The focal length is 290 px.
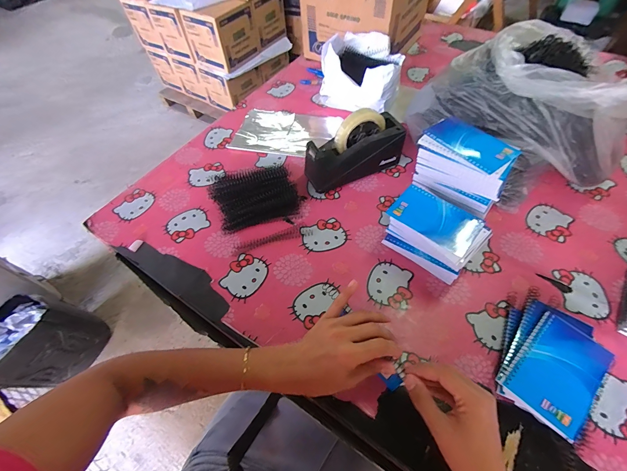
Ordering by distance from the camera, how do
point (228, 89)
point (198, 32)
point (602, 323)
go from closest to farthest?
1. point (602, 323)
2. point (198, 32)
3. point (228, 89)

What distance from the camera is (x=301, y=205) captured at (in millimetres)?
610

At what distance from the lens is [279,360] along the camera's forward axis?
1.167ft

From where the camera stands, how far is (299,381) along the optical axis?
0.342 metres

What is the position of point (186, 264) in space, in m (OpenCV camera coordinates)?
(-0.238, 0.054, 0.551)

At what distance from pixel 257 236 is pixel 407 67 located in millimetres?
736

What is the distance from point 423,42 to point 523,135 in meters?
0.679

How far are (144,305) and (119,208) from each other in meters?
1.067

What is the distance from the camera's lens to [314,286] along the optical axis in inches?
20.12

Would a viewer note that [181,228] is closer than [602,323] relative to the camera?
No

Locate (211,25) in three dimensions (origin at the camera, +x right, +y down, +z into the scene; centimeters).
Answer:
(-62.7, -129.2, 181.1)

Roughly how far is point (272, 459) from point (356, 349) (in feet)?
1.165

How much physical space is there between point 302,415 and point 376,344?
0.390 m

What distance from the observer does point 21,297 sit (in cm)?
116.4

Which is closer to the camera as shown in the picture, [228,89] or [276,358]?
[276,358]

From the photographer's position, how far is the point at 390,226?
526mm

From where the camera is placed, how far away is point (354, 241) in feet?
1.836

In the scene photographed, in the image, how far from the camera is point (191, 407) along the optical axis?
1.253 metres

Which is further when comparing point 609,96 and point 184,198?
point 184,198

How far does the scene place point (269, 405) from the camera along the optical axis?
0.619 metres

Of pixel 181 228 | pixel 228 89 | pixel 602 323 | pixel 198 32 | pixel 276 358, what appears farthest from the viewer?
pixel 228 89

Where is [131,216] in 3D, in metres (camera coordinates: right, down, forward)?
(-0.390, -0.041, 0.629)

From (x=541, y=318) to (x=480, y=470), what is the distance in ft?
0.781
